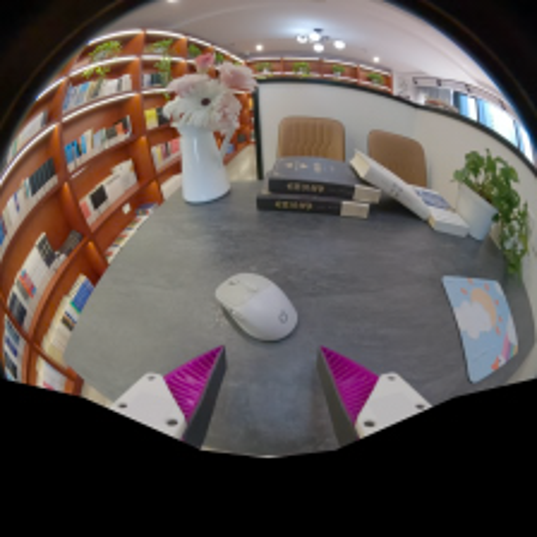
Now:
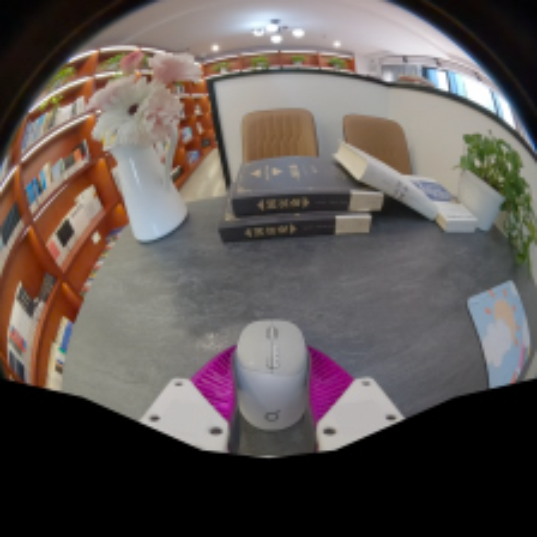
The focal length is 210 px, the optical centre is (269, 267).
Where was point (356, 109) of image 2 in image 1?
[384, 125]
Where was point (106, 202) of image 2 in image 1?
[142, 177]
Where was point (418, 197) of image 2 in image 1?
[411, 198]
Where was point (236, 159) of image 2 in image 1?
[270, 155]
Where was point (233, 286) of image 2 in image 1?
[262, 235]
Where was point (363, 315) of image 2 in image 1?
[350, 263]
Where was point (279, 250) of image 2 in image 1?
[297, 219]
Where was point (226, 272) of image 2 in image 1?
[258, 226]
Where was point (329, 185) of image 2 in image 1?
[340, 179]
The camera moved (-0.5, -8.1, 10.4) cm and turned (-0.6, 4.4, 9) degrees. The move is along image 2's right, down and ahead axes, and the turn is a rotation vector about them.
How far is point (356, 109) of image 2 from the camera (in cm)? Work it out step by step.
In image 1: (384, 125)
Lens distortion: too large to triangulate
Estimated depth: about 93.0 cm
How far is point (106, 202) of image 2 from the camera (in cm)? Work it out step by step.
In image 1: (142, 177)
Lens distortion: too large to triangulate
Estimated depth: about 125.7 cm
